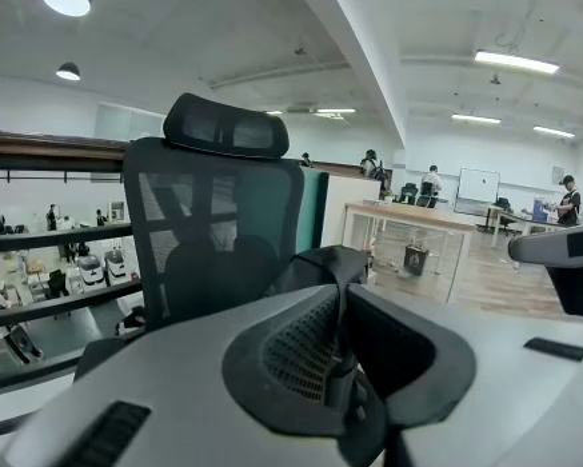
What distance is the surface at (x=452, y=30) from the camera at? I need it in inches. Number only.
50.3

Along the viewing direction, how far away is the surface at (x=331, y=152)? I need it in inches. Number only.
209.7

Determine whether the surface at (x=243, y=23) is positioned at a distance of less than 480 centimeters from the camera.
Yes.

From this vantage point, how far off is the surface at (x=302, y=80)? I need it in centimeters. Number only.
389.9

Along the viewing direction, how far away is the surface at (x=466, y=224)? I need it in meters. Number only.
1.065

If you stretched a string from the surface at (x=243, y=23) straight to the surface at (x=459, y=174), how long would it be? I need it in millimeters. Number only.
5879

